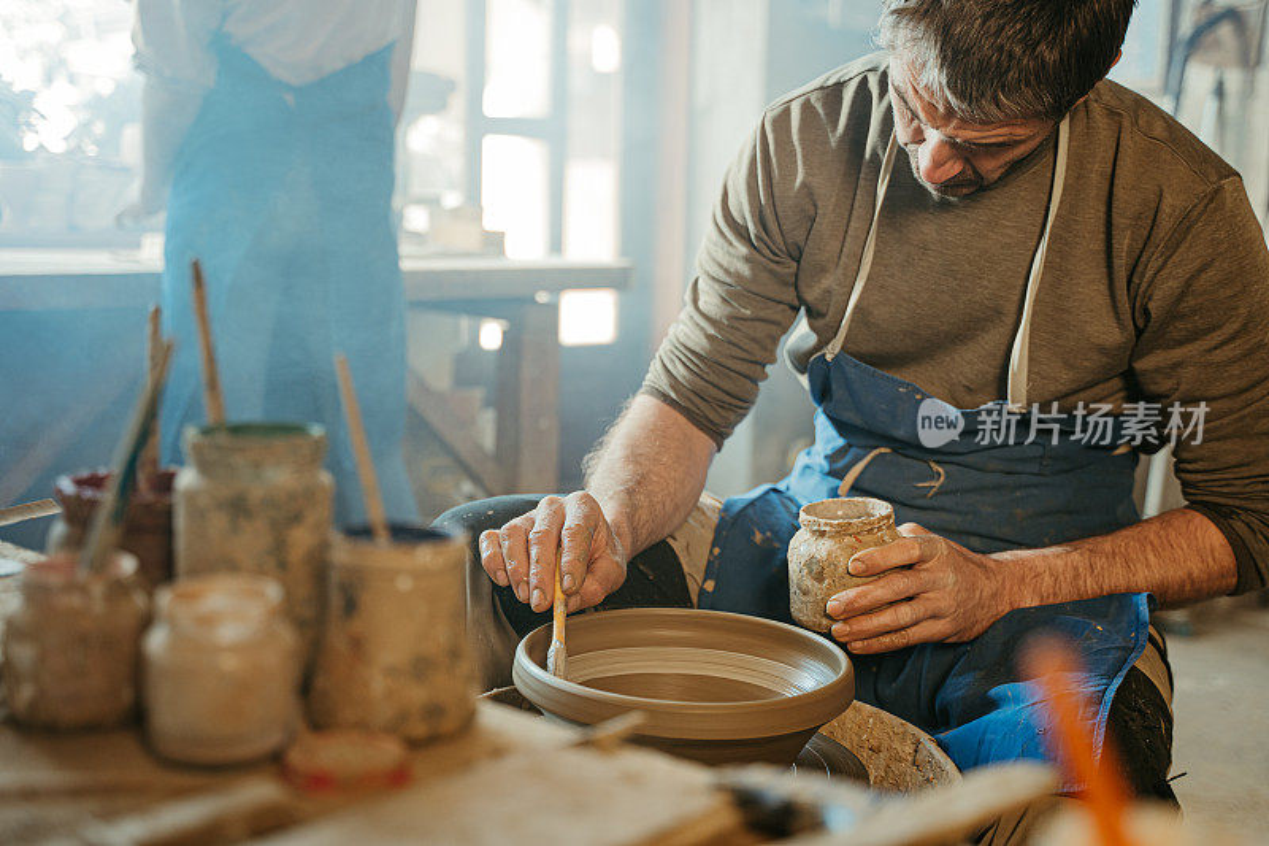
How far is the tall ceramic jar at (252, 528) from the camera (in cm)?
71.4
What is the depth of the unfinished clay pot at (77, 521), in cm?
80.3
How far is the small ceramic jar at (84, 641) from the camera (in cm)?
68.4
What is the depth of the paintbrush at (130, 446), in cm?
74.0
